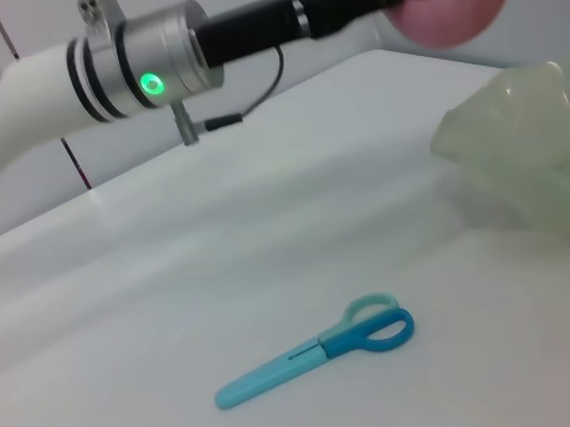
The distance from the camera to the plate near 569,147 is 54 cm.
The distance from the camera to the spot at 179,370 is 48 cm.
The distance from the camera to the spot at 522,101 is 56 cm.
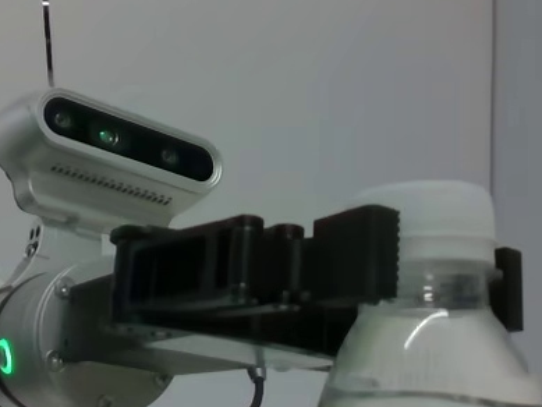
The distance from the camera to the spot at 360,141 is 78 cm.
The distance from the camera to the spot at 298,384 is 79 cm.
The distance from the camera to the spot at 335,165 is 77 cm.
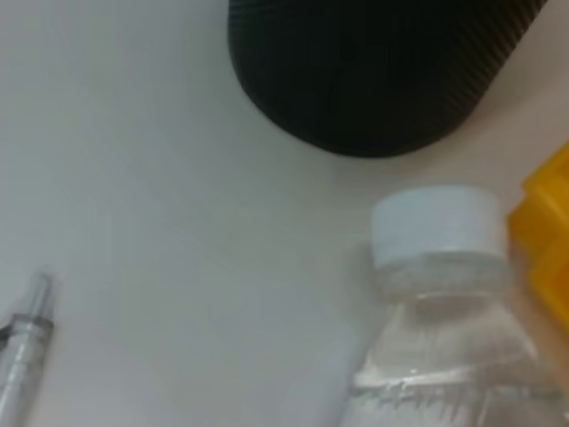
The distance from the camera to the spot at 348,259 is 25 cm.
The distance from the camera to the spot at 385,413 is 21 cm.
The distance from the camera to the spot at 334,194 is 26 cm.
